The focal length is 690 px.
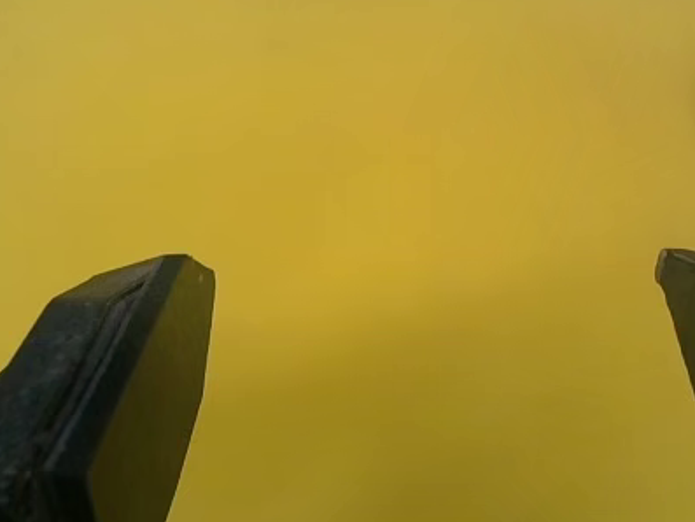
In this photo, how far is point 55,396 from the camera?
0.065m

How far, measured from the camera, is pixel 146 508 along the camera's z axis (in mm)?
72

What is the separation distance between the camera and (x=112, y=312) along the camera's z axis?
75 mm

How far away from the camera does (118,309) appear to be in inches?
2.95

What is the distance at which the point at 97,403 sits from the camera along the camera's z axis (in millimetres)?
64

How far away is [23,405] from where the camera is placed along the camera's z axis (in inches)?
2.53

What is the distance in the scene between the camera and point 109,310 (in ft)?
0.246

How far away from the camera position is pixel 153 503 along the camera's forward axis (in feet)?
0.245

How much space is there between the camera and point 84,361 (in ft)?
0.224

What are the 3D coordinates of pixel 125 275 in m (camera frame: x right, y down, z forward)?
(-0.027, 0.002, 0.086)

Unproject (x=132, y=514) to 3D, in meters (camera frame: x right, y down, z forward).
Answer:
(-0.021, 0.024, 0.069)

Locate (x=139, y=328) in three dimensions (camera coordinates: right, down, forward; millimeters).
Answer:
(-21, 7, 73)
